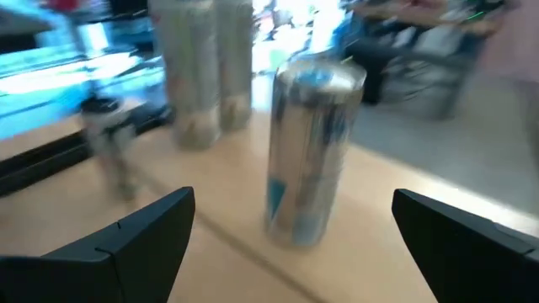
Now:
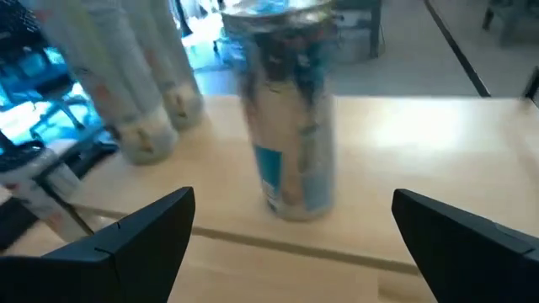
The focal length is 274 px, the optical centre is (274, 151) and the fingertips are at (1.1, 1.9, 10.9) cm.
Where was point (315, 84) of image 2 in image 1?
[329, 144]
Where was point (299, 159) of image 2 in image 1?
[298, 197]
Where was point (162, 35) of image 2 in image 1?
[238, 52]
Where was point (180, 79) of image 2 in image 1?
[240, 90]
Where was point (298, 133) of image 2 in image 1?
[303, 177]
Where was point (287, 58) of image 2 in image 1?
[311, 119]
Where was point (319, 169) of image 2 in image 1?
[314, 210]
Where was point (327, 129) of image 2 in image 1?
[330, 181]
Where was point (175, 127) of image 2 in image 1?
[221, 127]
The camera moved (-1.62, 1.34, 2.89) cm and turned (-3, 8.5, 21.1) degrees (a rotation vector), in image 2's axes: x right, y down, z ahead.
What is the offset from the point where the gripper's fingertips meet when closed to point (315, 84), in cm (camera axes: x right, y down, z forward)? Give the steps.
In image 1: (329, 144)
Lens distortion: small
Corrected for the turn = (329, 144) rotated by (3, -8.5, -21.1) degrees = (280, 118)
Shift in x = 280 - 315 = -35 px
Pixels from centre = 280 - 274 = 6 px
Depth = (focal length · move right - pixels from centre · move ahead) / shift = (274 · (-1.62) - 6 · 2.89) / (-35) = (-443.88 - 17.34) / (-35) = -461.22 / (-35) = 13.2 cm
Right of the camera = (x - centre x) · depth / focal length = (315 - 274) · 13.2 / 274 = 2.0 cm
Down from the camera = (y - centre y) · depth / focal length = (84 - 151) · 13.2 / 274 = -3.2 cm
Offset = (right, down, depth) - fingertips = (2.0, -3.2, 13.2) - (1.1, 1.9, 10.9) = (0.9, -5.1, 2.3) cm
Between the fingers? no
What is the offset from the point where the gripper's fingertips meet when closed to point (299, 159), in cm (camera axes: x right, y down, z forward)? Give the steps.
In image 1: (298, 197)
Lens distortion: small
Corrected for the turn = (298, 197) rotated by (3, -8.5, -21.1) degrees = (270, 178)
Shift in x = 270 - 299 = -29 px
Pixels from centre = 270 - 274 = -4 px
Depth = (focal length · move right - pixels from centre · move ahead) / shift = (274 · (-1.62) - (-4) · 2.89) / (-29) = (-443.88 - (-11.56)) / (-29) = -432.32 / (-29) = 14.9 cm
Right of the camera = (x - centre x) · depth / focal length = (299 - 274) · 14.9 / 274 = 1.4 cm
Down from the camera = (y - centre y) · depth / focal length = (159 - 151) · 14.9 / 274 = 0.4 cm
Offset = (right, down, depth) - fingertips = (1.4, 0.4, 14.9) - (1.1, 1.9, 10.9) = (0.3, -1.5, 4.0) cm
Between the fingers? no
